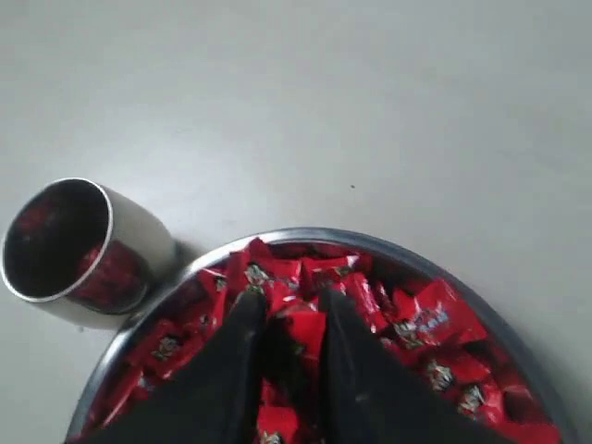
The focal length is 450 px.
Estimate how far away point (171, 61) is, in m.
0.377
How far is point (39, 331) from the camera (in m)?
0.304
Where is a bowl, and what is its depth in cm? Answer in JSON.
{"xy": [167, 301], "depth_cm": 24.7}
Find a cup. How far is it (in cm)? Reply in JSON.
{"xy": [85, 252], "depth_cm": 27.5}
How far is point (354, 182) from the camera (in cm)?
28.5
